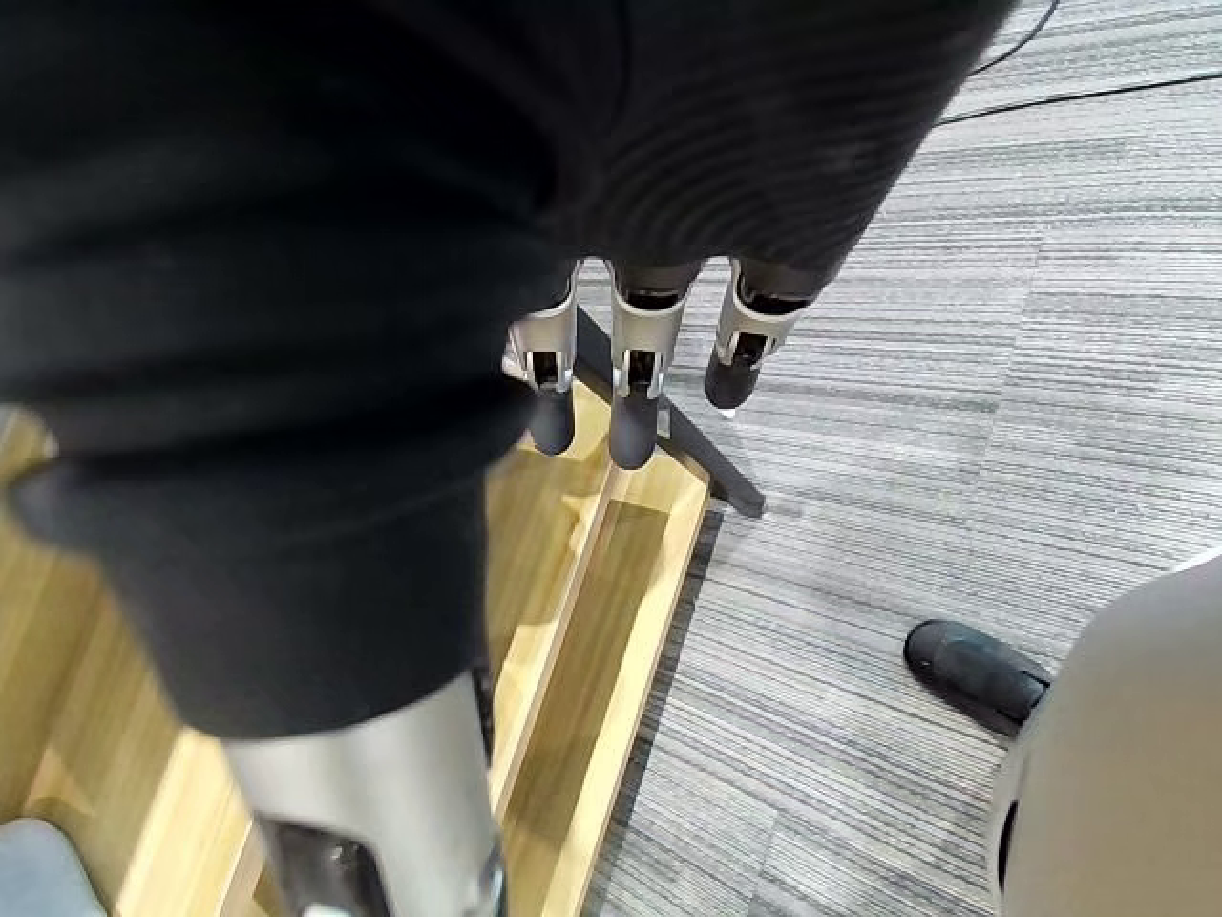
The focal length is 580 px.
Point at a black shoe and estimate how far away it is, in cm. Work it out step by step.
Position in the image: (982, 677)
Edge pixels: (951, 702), (993, 639)
Span in the image = √((993 - 951)² + (702 - 639)²) = 76 px
True span ≈ 6.4 cm
Distance from the camera = focal length · true span / span in the image = 580 · 6.4 / 76 = 48.8 cm
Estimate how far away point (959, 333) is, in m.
0.564
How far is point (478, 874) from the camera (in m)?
0.069
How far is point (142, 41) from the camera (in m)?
0.032
